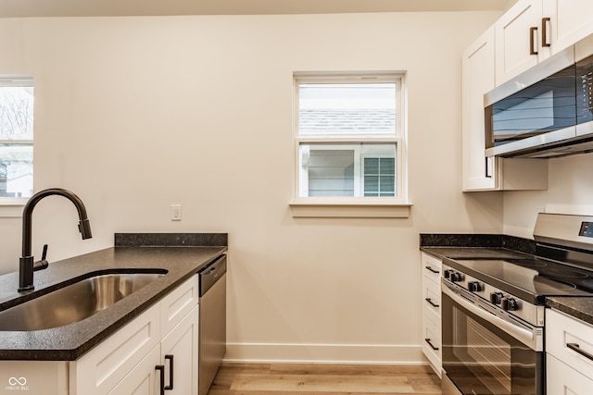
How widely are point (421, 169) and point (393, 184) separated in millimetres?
236

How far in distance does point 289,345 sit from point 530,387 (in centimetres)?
161

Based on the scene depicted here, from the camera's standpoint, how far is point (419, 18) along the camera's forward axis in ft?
8.21

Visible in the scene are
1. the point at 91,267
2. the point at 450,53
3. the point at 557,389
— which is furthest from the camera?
the point at 450,53

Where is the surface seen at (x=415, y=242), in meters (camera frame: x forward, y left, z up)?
(2.50, -0.89, -0.34)

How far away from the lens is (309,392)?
213 cm

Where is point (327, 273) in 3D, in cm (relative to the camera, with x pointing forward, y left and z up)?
(252, -23, -57)

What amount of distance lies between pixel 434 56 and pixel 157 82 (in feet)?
6.87

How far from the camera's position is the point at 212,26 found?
8.32 feet

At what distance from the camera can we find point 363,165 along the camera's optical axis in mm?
2631

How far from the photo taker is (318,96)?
2660 mm

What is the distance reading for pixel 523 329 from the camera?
1281 millimetres

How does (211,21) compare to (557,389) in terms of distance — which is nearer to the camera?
(557,389)

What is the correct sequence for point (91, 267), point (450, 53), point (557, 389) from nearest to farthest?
point (557, 389) → point (91, 267) → point (450, 53)

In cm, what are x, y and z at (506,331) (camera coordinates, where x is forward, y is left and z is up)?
(137, -86, -55)

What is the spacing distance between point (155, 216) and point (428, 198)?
2.07 m

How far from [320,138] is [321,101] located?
12.1 inches

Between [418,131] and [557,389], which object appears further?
[418,131]

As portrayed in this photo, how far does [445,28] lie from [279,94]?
133cm

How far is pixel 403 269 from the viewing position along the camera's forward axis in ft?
8.21

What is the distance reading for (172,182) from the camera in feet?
8.34

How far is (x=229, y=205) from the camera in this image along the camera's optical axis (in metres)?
2.53

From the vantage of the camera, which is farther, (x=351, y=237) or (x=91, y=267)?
(x=351, y=237)
